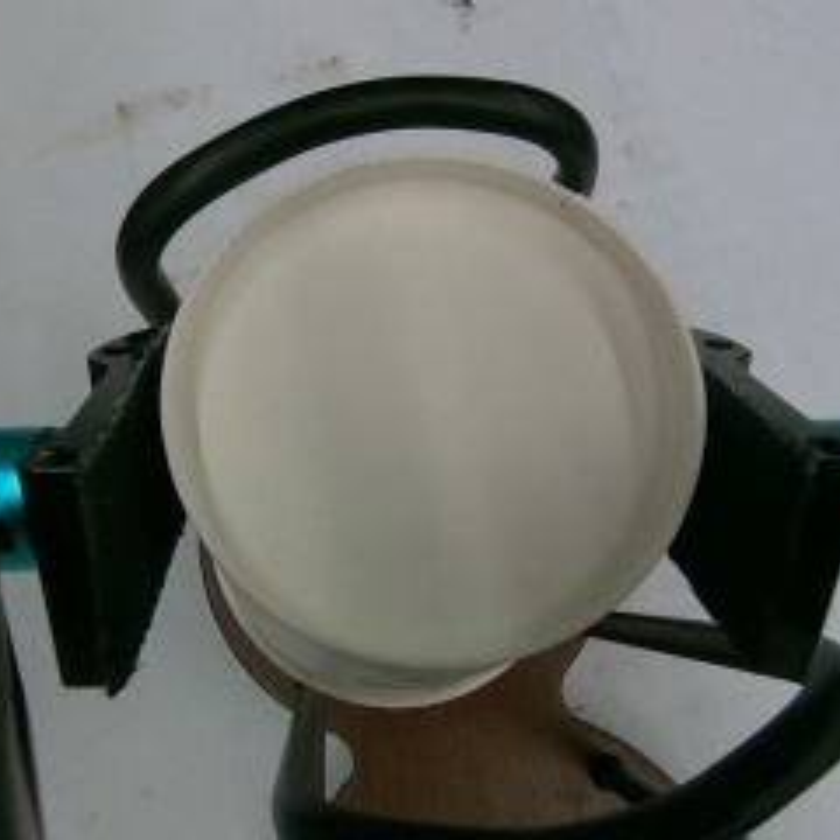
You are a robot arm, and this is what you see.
The true width of the white paper cup is 5 centimetres.
